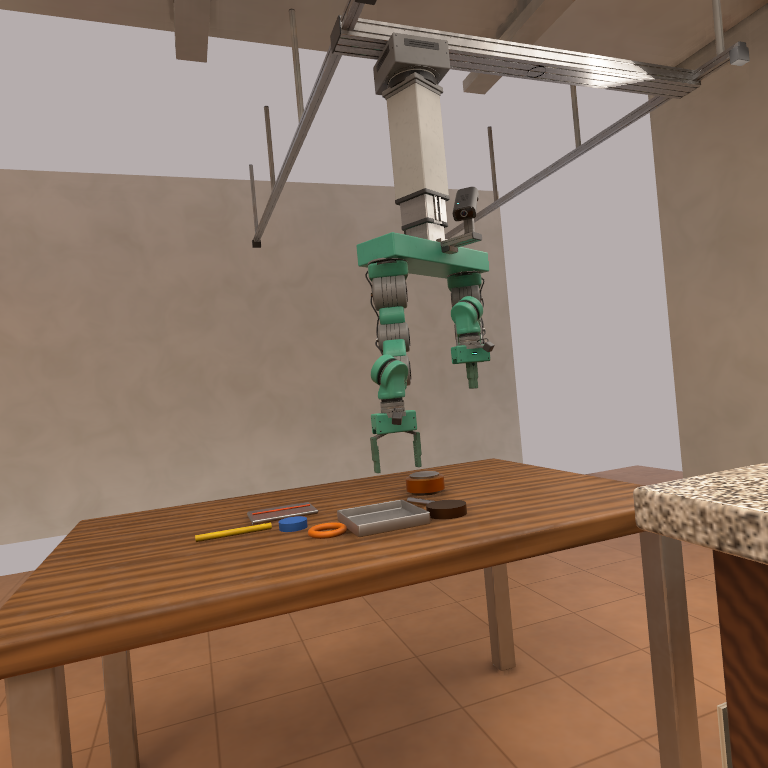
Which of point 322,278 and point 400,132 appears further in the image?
point 322,278

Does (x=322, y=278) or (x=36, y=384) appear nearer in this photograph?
(x=36, y=384)

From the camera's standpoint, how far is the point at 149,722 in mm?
1947

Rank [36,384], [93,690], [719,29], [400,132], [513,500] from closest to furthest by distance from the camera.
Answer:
[513,500], [400,132], [93,690], [719,29], [36,384]

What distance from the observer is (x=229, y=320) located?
18.582 feet

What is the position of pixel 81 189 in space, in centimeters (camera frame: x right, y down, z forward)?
(-292.7, -188.2, 523.2)

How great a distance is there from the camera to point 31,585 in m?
1.074

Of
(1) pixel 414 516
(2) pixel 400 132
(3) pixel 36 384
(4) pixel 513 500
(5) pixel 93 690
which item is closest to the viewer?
(1) pixel 414 516

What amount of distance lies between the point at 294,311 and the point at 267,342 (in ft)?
1.489

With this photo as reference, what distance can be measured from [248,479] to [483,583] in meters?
3.347

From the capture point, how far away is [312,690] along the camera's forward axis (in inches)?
81.09

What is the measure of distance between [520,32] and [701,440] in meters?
3.264

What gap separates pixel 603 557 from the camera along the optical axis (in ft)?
10.516

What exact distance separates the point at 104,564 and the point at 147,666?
1.524 m

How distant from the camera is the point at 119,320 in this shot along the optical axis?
5307 millimetres

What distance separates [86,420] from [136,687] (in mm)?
3616

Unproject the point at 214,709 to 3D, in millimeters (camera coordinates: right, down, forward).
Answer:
(-624, 1199, 1992)

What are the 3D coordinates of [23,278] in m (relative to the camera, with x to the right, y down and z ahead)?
(-3.362, -0.984, 5.042)

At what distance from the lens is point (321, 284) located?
19.732ft

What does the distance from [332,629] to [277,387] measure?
11.643 ft

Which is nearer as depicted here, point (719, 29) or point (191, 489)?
point (719, 29)

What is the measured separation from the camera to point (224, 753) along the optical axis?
173.9 centimetres

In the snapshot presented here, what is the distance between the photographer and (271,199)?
3.565 metres
